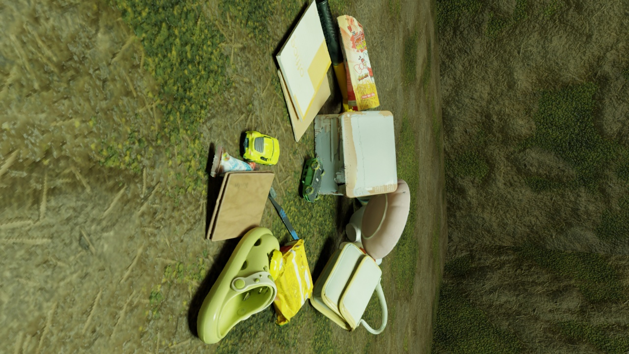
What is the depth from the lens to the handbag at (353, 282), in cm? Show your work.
Edge pixels: (348, 242), (348, 330)
Actual size across the view ≈ 19.1 cm
Size in pixels = 330 − 242 = 88 px
Focal length ≈ 450 px
Distance from the camera = focal length × actual size / size in pixels = 450 × 19.1 / 88 = 97.7 cm
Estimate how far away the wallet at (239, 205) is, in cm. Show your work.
Edge pixels: (206, 238), (274, 173)
Actual size across the view ≈ 13.5 cm
Size in pixels = √((274 − 206)² + (238 − 173)²) = 94 px
Distance from the camera = focal length × actual size / size in pixels = 450 × 13.5 / 94 = 64.6 cm
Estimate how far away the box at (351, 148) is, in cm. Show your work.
Edge pixels: (355, 111), (355, 197)
Actual size across the view ≈ 18.5 cm
Size in pixels = 197 − 111 = 86 px
Distance from the camera = focal length × actual size / size in pixels = 450 × 18.5 / 86 = 96.8 cm
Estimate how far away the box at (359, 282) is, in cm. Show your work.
Edge pixels: (367, 254), (342, 314)
Actual size across the view ≈ 15.8 cm
Size in pixels = √((367 − 342)² + (314 − 254)²) = 65 px
Distance from the camera = focal length × actual size / size in pixels = 450 × 15.8 / 65 = 109.4 cm
